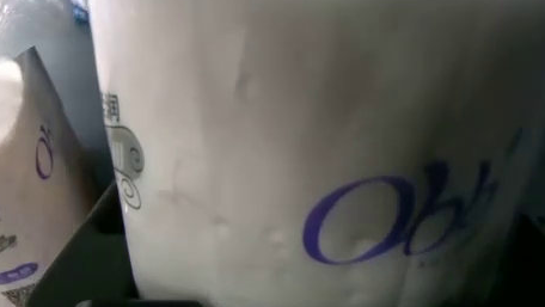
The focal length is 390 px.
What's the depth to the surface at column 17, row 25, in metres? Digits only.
0.200
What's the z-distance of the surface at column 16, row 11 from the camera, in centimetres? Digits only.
20.8
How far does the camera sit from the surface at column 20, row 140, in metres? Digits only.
0.170
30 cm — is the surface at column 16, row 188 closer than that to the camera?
yes
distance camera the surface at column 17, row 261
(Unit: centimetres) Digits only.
20.3
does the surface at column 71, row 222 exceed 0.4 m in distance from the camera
no
